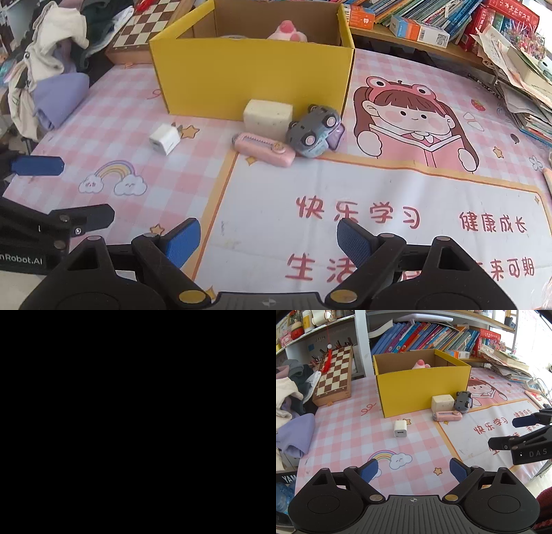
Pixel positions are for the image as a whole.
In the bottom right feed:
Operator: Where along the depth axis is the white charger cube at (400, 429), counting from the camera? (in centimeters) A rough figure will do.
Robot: It's roughly 26 cm from the lens.
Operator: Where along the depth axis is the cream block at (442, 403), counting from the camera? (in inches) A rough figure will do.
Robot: Roughly 12 in.
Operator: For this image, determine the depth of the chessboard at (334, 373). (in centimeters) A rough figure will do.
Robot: Approximately 38 cm.
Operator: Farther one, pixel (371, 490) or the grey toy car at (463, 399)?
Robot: The grey toy car at (463, 399) is more distant.
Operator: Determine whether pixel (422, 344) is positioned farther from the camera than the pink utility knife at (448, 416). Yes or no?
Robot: yes
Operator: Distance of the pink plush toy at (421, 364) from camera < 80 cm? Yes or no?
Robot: yes
